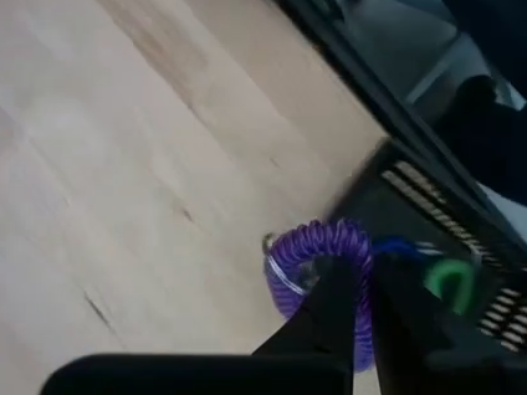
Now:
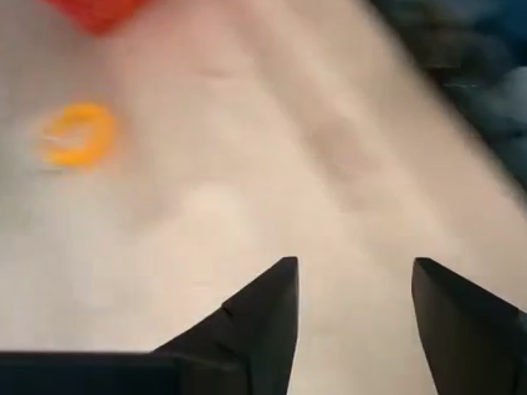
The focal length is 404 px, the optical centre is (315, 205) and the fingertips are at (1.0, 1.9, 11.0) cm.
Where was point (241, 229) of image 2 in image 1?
[93, 137]
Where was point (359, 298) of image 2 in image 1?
[219, 187]
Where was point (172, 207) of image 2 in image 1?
[15, 126]
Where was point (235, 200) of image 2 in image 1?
[77, 108]
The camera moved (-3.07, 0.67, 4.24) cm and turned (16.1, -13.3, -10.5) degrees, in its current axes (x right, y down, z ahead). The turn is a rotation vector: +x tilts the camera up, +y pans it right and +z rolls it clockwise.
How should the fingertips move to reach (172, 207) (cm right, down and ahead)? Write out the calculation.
Same point in image 1: (15, 126)
Lens distortion: too large to triangulate
Estimated depth ≈ 30.5 cm
Right of the camera = (x − centre x) × depth ÷ focal length = (172 − 315) × 30.5 ÷ 404 = -10.8 cm
Down from the camera = (y − centre y) × depth ÷ focal length = (207 − 205) × 30.5 ÷ 404 = 0.2 cm
Offset = (right, down, depth) − fingertips = (-10.8, 0.2, 30.5) − (1.0, 1.9, 11.0) = (-11.8, -1.7, 19.5) cm
Between the fingers? no
